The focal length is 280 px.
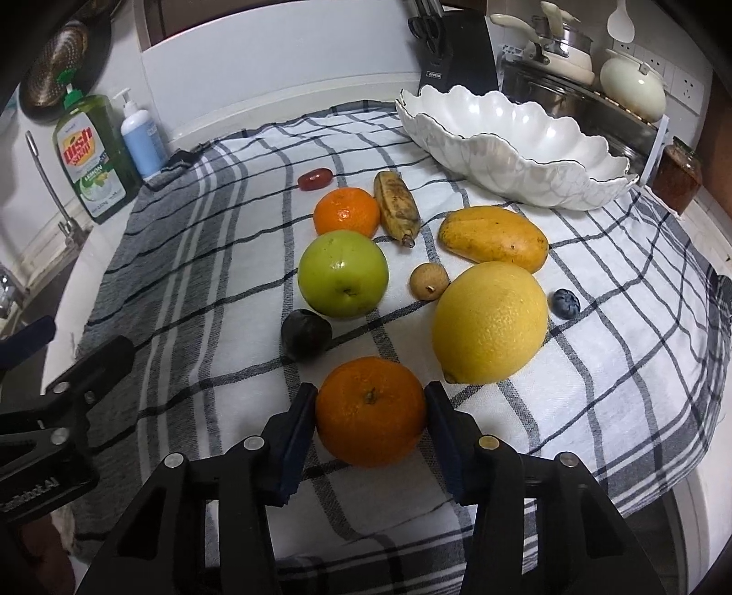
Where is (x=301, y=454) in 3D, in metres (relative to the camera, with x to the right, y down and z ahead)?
(-0.023, 0.046, 0.084)

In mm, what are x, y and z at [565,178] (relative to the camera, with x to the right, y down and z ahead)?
(148, -103, 157)

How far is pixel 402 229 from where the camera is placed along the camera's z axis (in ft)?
0.58

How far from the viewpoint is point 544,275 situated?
177mm

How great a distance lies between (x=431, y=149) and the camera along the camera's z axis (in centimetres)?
22.3

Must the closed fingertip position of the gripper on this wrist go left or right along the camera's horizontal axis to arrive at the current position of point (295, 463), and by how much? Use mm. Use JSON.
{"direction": "left", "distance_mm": 24}

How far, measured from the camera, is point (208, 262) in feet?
0.66

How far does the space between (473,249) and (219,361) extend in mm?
172

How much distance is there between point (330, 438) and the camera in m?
0.10

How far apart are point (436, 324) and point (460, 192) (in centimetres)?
16.4

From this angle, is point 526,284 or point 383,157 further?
point 383,157

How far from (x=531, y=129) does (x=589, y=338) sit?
338mm

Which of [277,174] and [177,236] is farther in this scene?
[277,174]

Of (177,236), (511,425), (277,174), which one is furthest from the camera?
(277,174)

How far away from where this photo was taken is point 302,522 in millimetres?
103

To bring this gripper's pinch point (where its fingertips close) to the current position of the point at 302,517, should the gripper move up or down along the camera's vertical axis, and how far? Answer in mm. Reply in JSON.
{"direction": "down", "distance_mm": 58}

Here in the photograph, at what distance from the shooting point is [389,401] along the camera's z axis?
0.320 ft

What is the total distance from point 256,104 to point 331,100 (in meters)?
0.14

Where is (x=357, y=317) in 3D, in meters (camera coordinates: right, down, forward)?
(-0.007, 0.001, 0.162)

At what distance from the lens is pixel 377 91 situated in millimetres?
437

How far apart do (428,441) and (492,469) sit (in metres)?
0.06

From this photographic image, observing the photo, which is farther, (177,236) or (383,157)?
(383,157)

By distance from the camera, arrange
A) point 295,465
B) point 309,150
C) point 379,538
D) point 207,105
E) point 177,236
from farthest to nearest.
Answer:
1. point 207,105
2. point 309,150
3. point 177,236
4. point 379,538
5. point 295,465

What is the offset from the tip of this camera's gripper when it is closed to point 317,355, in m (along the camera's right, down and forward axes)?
(-0.028, -0.016, 0.012)

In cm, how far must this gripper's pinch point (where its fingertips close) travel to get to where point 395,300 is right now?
6.2

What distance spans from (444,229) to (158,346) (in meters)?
0.21

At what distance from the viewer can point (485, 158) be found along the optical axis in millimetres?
182
